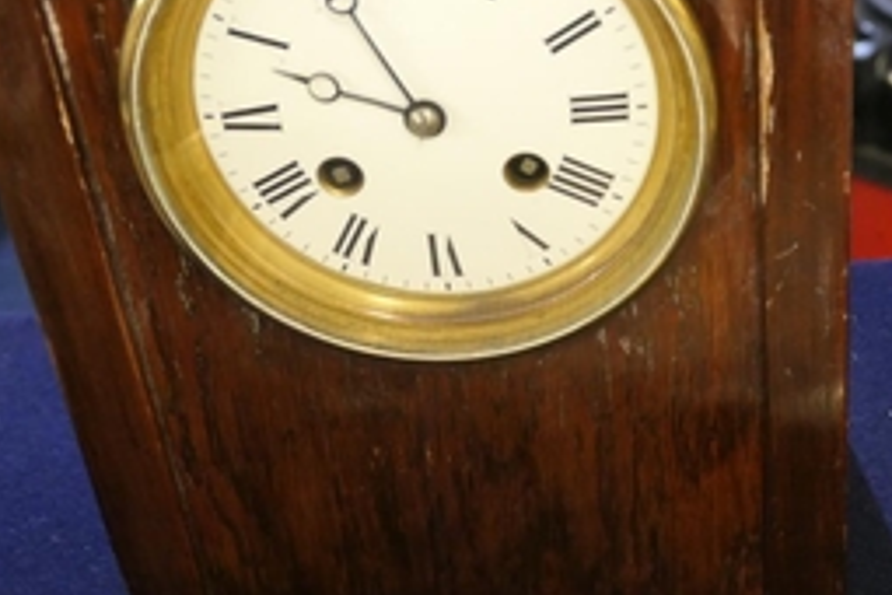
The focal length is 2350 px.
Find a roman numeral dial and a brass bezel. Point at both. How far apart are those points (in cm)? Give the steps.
Roman numeral dial: pixel (425, 99), depth ~ 55.1 cm
Brass bezel: pixel (323, 285), depth ~ 57.8 cm
Gap in the image plane ~ 5.3 cm
Depth gap = 57.8 - 55.1 = 2.7 cm
Straight-line distance = sqrt(gap in the image plane**2 + depth gap**2) = sqrt(5.3**2 + 2.7**2) = 5.9 cm
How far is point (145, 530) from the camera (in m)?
0.611
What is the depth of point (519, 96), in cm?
55.1
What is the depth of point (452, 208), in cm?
56.7
